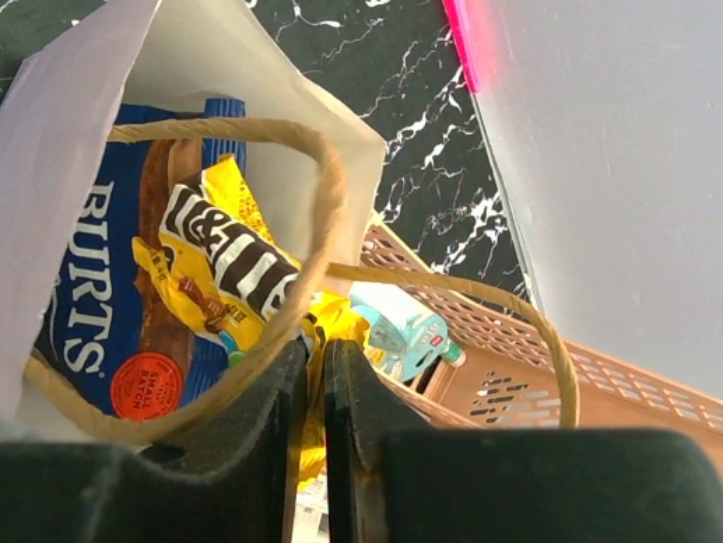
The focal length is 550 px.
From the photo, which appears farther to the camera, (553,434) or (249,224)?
(249,224)

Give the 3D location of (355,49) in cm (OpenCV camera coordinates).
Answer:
(-0.5, -17.0, 42.6)

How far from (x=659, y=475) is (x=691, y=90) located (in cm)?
48.2

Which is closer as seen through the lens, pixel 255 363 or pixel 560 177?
pixel 255 363

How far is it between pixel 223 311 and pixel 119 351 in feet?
0.175

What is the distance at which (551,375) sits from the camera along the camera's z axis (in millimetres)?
493

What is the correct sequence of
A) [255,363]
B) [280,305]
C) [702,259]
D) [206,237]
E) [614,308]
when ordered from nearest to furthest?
[255,363], [280,305], [206,237], [702,259], [614,308]

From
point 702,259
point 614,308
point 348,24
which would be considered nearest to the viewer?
point 348,24

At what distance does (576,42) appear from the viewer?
0.458 meters

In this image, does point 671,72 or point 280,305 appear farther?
point 671,72

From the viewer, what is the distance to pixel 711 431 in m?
0.397

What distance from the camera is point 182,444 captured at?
0.074 meters

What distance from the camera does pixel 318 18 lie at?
0.399 meters

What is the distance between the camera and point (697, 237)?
506 millimetres

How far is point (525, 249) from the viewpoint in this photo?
0.637 meters

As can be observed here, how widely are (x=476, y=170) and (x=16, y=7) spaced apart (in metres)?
0.402

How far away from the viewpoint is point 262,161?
0.743 feet

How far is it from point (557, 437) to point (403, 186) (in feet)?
1.519

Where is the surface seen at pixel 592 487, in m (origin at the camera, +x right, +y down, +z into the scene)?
(0.014, 0.013, 0.032)

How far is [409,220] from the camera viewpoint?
1.645 feet

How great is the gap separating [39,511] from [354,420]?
59 millimetres

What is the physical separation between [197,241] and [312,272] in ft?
0.139

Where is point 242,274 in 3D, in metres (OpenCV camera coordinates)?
(-0.034, 0.001, 0.156)
